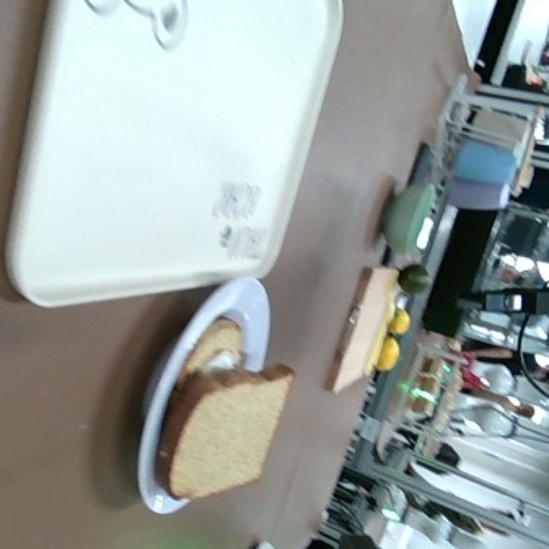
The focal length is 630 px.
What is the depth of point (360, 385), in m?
1.472
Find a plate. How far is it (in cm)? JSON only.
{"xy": [240, 302], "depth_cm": 55.6}
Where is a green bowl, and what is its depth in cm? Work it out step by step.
Position in the image: (409, 206)
Edge pixels: (395, 252), (416, 185)
Size in pixels = sqrt((416 - 395)^2 + (252 - 185)^2) = 70 px
Real size: about 12.0 cm
Distance from the camera = focal length * real size / size in pixels = 630 * 12.0 / 70 = 108.0 cm
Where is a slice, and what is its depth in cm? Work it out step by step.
Position in the image: (225, 416)
Edge pixels: (197, 497), (240, 370)
Size in pixels = sqrt((240 - 197)^2 + (497 - 370)^2) = 134 px
Real size: about 11.2 cm
Distance from the camera = focal length * real size / size in pixels = 630 * 11.2 / 134 = 52.7 cm
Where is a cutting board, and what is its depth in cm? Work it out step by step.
Position in the image: (373, 303)
Edge pixels: (346, 387), (386, 268)
Size in pixels = sqrt((386 - 346)^2 + (387 - 268)^2) = 126 px
Real size: about 24.4 cm
Distance from the camera = focal length * real size / size in pixels = 630 * 24.4 / 126 = 122.0 cm
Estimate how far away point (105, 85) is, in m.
0.342
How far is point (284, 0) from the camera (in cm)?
49.2
